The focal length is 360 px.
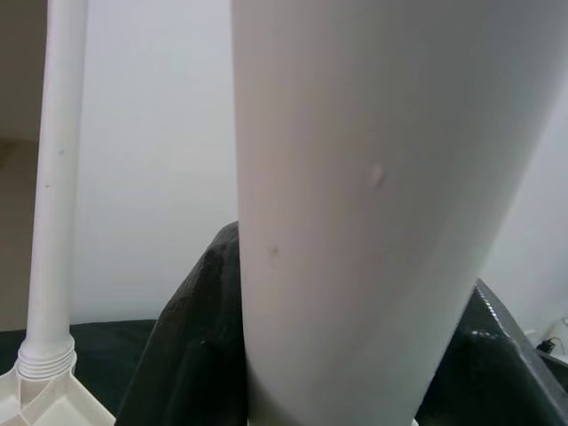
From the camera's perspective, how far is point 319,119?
0.189ft

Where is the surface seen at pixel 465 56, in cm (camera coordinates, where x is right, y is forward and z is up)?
(2.6, 5.1, 2.3)

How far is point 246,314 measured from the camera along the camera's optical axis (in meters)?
0.061

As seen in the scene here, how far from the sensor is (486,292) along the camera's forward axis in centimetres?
6.6

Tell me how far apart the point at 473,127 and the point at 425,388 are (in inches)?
1.73

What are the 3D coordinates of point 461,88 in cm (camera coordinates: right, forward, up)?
(2.6, 5.3, 1.9)

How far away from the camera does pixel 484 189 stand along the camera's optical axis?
0.062m

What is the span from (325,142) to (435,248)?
27 mm

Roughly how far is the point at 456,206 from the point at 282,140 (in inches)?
1.25

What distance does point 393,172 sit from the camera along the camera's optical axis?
0.058m

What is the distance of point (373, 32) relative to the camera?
0.051 meters

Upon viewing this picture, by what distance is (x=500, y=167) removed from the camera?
6.2 centimetres

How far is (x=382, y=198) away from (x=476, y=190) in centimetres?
1.7

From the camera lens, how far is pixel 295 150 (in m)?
0.061

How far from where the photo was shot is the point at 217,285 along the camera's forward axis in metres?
0.062

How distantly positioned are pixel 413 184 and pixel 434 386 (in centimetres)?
3.4

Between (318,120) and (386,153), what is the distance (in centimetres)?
1.2

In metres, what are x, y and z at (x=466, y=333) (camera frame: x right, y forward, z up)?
(0.030, 0.060, -0.020)
